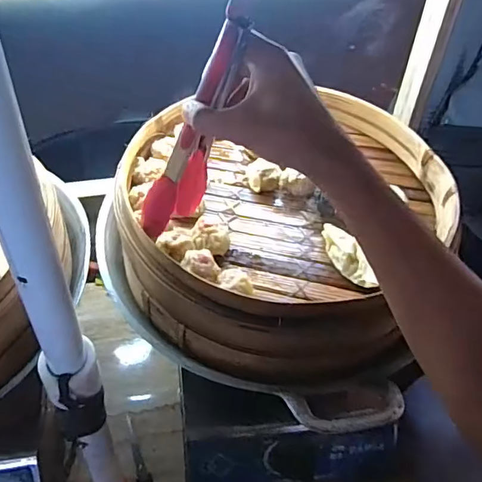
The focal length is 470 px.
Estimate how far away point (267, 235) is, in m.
0.526
